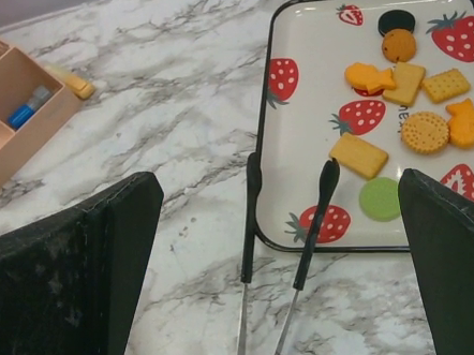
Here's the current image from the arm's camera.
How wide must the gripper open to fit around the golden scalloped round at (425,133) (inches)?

1.9 in

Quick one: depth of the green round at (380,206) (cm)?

41.1 cm

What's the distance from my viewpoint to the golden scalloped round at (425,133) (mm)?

434 mm

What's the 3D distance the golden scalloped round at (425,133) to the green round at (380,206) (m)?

0.091 m

